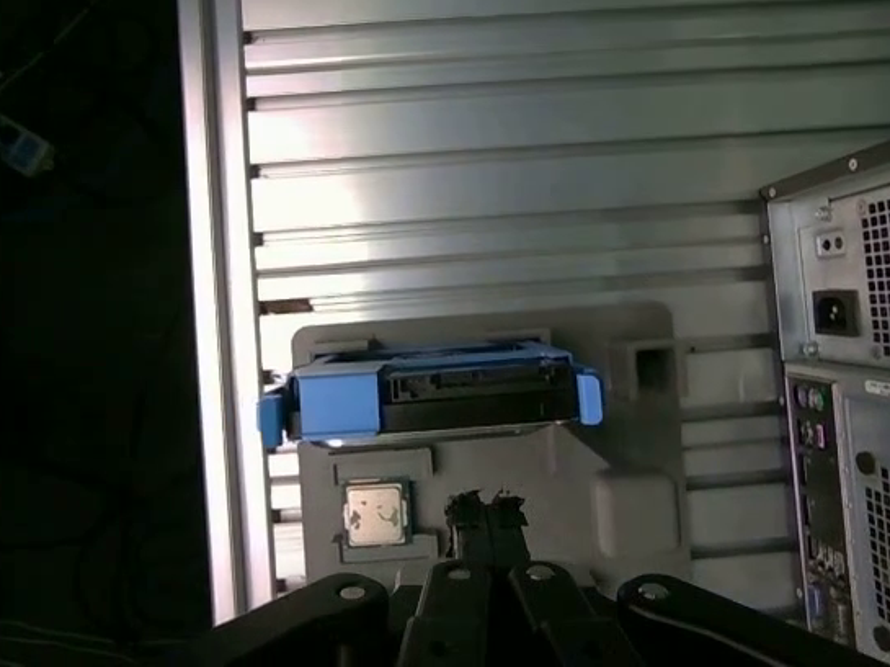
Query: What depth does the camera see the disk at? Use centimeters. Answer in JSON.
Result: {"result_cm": 21.9}
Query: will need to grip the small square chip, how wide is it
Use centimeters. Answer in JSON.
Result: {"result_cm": 3.6}
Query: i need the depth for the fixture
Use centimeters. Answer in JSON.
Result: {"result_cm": 36.9}
